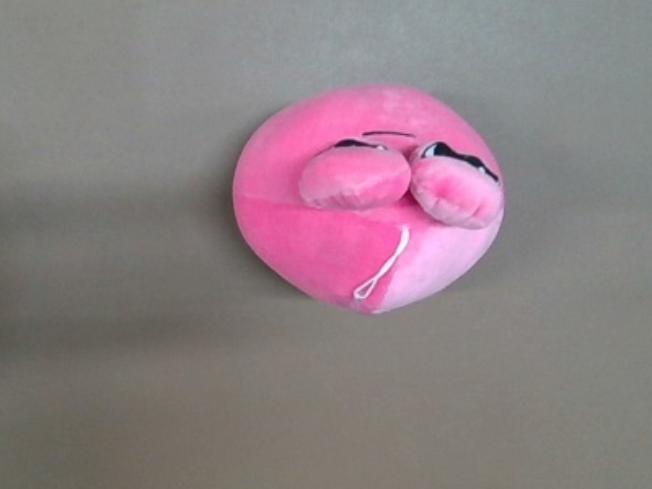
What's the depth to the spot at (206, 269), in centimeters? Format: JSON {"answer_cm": 52.3}
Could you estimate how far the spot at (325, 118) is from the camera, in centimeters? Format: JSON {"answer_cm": 39.3}
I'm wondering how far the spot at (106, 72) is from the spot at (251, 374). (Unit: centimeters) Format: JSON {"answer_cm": 27.6}
